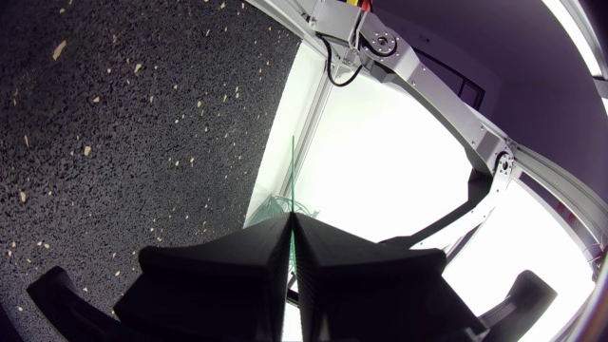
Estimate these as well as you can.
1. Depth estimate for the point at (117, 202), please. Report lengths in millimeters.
Looks like 115 millimeters.
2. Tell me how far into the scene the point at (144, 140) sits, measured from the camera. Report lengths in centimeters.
I'd say 12.7 centimeters.
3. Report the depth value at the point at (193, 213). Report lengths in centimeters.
The depth is 23.7 centimeters.
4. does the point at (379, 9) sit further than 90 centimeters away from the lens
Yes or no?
yes
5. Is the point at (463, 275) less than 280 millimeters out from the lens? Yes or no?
no
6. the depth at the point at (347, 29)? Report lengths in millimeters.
I'd say 252 millimeters.
